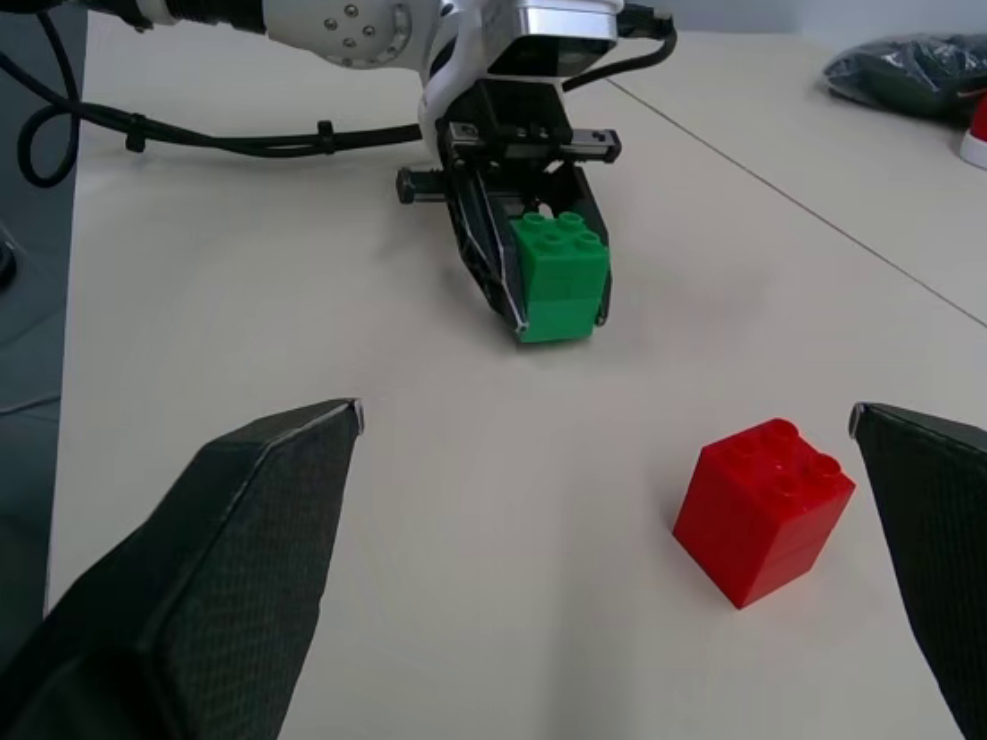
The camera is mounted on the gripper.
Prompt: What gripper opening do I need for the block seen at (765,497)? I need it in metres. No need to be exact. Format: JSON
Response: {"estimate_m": 0.05}

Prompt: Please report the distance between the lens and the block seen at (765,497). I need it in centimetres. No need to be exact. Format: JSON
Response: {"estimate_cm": 18}

